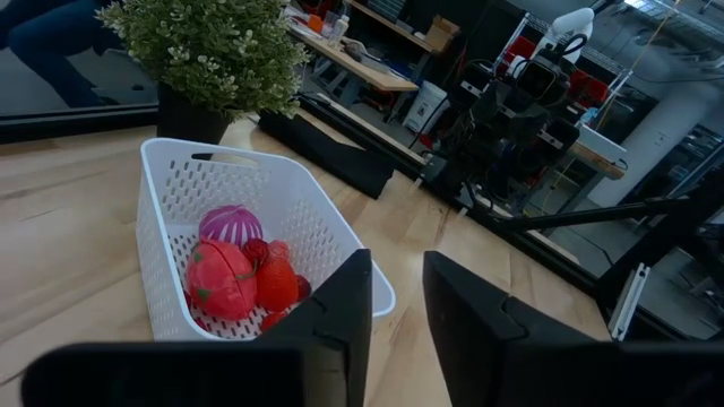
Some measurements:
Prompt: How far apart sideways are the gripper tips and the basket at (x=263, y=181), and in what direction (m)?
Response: left 0.110 m

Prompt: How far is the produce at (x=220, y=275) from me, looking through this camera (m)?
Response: approximately 0.259 m

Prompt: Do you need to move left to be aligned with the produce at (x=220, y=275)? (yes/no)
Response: yes

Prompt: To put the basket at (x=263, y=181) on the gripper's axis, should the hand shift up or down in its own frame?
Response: down

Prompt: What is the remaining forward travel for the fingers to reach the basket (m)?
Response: approximately 0.249 m

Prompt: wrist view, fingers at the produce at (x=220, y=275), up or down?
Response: down

